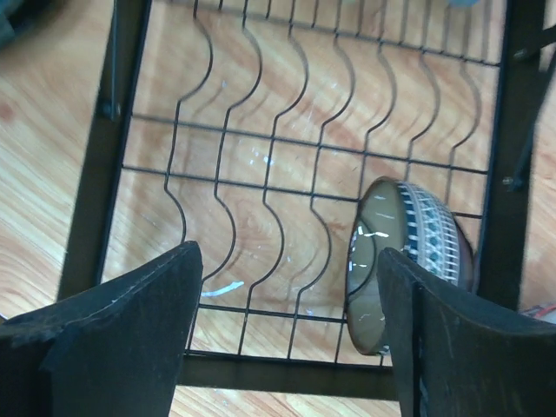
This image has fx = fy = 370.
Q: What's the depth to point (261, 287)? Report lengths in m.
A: 0.293 m
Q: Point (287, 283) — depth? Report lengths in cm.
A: 29.4 cm
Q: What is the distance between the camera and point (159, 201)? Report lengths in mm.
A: 293 mm
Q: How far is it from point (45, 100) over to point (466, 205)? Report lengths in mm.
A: 336 mm
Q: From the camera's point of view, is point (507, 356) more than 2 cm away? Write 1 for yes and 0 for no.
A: 1
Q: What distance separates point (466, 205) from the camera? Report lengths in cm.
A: 28.9 cm
